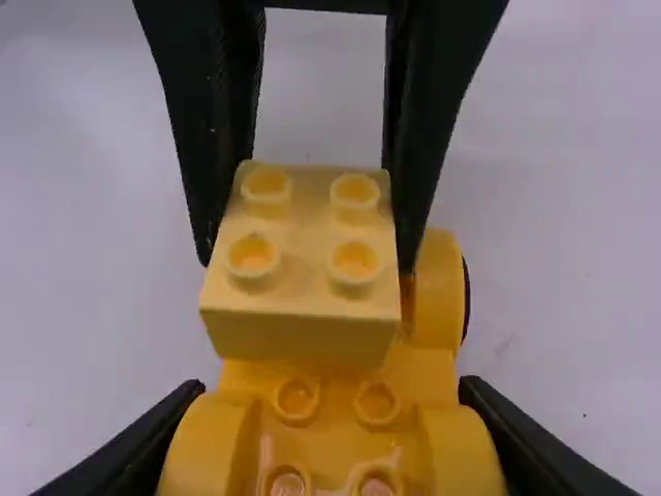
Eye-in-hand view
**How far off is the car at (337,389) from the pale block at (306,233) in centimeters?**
3.4cm

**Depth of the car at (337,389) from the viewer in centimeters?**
8.5cm

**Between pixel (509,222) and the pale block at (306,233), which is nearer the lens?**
The pale block at (306,233)

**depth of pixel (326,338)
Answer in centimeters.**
7.2cm

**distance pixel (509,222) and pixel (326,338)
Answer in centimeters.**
10.0cm

